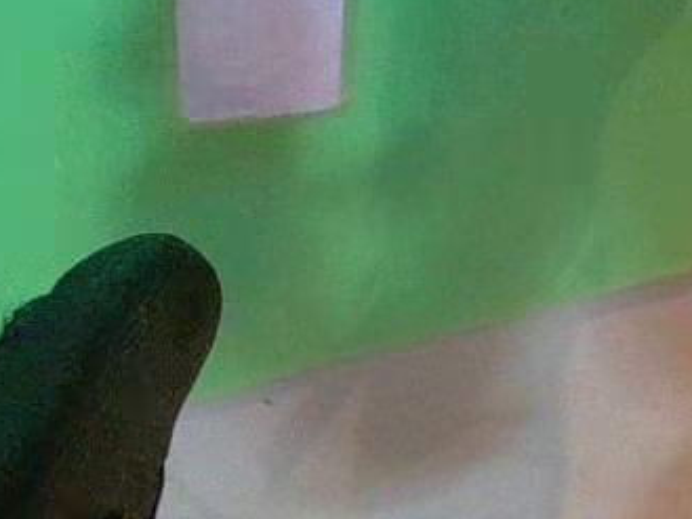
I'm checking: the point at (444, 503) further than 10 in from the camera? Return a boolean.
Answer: True
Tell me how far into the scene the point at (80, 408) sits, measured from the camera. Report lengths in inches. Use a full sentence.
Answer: Seen from the camera, the point at (80, 408) lies at a depth of 2.7 in.
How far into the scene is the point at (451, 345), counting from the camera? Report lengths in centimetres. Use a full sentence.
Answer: Seen from the camera, the point at (451, 345) lies at a depth of 39.4 cm.
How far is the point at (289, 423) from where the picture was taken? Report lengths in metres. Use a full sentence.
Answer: The camera sees the point at (289, 423) at a depth of 0.408 m.
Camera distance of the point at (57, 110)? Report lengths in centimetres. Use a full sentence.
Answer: From where the picture was taken, the point at (57, 110) is about 27.3 cm away.
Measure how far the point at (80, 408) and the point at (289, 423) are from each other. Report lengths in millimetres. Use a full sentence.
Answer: The straight-line distance between the point at (80, 408) and the point at (289, 423) is 345 mm.
